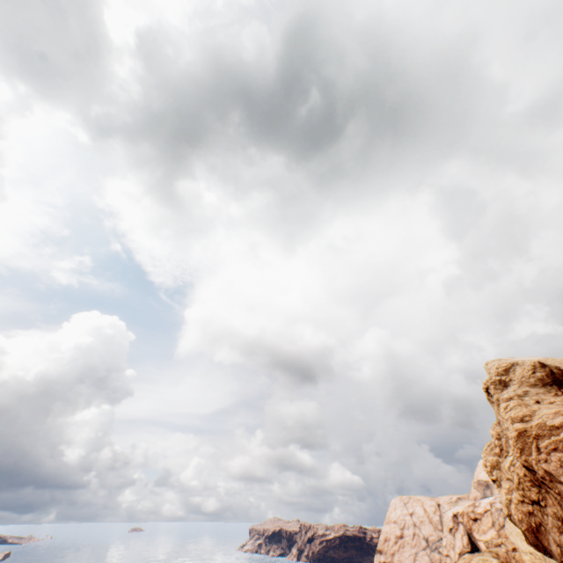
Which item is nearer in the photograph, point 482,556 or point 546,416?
point 546,416

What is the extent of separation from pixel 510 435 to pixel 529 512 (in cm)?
640

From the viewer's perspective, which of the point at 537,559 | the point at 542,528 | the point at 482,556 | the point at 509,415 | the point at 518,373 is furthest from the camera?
the point at 482,556

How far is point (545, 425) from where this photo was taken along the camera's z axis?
86.5ft

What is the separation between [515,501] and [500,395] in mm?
14235

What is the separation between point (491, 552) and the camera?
71.4 metres

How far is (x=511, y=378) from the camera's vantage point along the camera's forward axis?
38.4 metres

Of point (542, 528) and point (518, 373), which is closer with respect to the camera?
point (542, 528)

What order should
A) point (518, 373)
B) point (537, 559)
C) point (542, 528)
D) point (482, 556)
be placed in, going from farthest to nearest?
point (482, 556)
point (537, 559)
point (518, 373)
point (542, 528)

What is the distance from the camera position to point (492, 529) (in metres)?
79.5

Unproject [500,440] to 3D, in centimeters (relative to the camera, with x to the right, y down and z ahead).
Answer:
(2514, 1826, 3238)

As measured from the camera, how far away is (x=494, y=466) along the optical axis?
3192 centimetres

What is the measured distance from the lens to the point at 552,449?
25125 mm

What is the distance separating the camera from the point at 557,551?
2419 cm

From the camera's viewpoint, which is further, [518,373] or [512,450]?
[518,373]

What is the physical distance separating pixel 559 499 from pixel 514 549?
73.9 metres

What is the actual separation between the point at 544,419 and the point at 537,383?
37.5 feet

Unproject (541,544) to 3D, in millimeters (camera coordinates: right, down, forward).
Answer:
(23490, 23808, 25438)

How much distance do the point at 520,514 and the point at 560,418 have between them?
10.0 meters

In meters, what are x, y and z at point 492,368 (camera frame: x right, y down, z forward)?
(31.18, 12.82, 41.66)

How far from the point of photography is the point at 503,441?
32.0 metres

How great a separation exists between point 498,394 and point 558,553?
17572 mm

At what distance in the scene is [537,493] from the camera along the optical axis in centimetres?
2577
